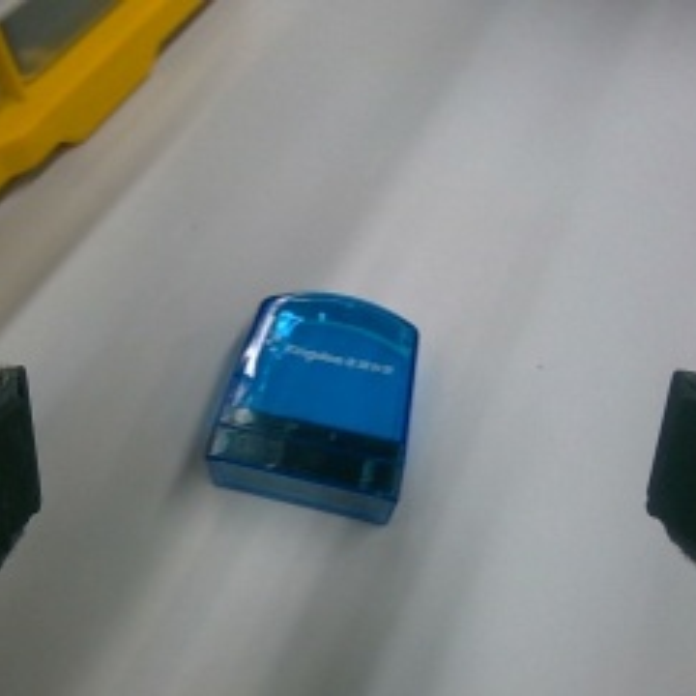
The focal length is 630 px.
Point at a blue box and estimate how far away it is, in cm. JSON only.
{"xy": [305, 448], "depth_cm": 16.3}
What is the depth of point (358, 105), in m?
0.263
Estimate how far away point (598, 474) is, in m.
0.183
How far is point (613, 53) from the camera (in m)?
0.276
